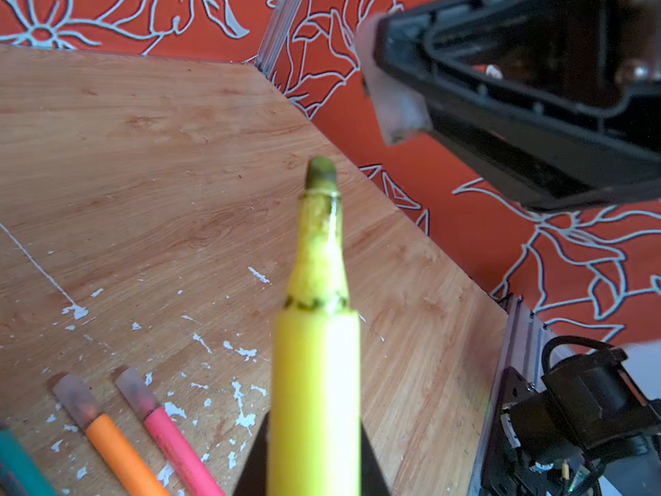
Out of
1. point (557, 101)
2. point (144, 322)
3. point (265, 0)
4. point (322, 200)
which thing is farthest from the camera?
point (265, 0)

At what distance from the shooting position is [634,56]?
9.9cm

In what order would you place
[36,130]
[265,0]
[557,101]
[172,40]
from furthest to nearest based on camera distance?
[265,0], [172,40], [36,130], [557,101]

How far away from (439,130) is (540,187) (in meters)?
0.04

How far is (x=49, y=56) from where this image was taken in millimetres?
419

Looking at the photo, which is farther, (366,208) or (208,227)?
(366,208)

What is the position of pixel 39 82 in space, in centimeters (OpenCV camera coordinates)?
(-35.6, -18.8, 38.3)

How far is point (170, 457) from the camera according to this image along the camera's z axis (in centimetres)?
23.9

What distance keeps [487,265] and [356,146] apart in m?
0.36

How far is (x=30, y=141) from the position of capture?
0.33 m

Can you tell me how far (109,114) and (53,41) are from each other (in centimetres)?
17.1

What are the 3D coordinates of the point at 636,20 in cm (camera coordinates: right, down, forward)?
(8.3, -5.9, 9.9)

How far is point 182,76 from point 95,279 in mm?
413

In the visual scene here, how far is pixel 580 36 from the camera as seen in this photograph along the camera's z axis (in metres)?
0.11

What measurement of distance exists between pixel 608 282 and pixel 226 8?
83.5 cm

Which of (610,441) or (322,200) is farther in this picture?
(610,441)

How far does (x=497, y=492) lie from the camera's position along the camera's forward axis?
0.38m

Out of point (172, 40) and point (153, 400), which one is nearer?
point (153, 400)

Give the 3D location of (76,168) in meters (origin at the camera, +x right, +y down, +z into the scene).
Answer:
(-0.271, -0.079, 0.342)

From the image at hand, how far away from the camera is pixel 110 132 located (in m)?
0.40

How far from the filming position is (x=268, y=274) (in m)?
0.40

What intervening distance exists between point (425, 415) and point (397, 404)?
0.118 ft

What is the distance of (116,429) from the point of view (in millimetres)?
227
